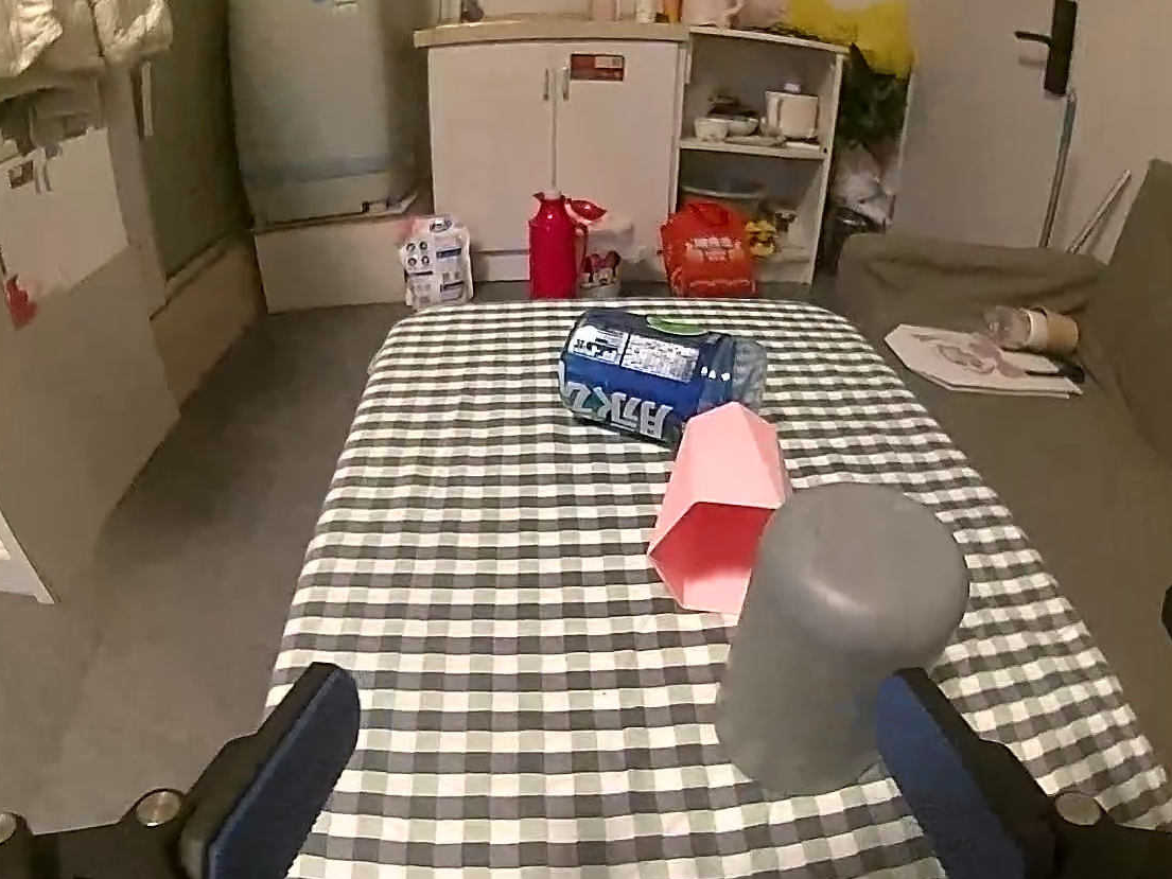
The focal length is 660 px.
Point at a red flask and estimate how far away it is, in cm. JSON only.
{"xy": [550, 246], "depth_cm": 150.5}
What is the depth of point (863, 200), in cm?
202.2
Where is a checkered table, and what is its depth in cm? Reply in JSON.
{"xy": [532, 611], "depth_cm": 28.9}
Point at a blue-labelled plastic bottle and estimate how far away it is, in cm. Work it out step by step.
Location: (657, 378)
Edge pixels: (647, 442), (672, 330)
Span in the image = √((672 − 647)² + (442 − 330)²) = 115 px
Real span ≈ 6.6 cm
Distance = focal length × real span / span in the image = 660 × 6.6 / 115 = 37.9 cm
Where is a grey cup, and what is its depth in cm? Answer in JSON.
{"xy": [837, 631], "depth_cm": 16.8}
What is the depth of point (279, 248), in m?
1.667
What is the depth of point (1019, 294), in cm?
100.6
